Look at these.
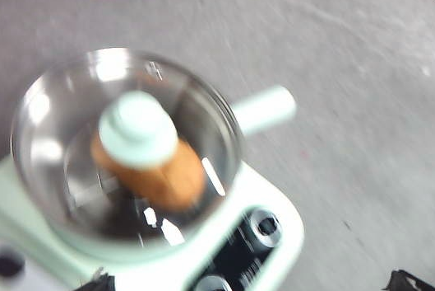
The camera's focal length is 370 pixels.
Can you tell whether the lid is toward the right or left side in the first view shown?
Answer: Left
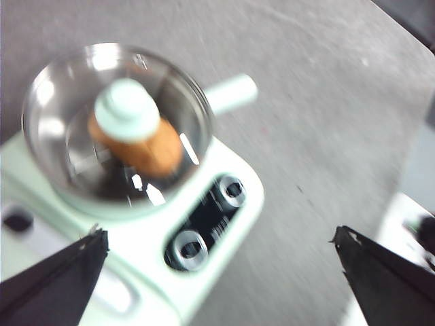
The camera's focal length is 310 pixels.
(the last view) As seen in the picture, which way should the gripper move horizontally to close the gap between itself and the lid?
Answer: Left
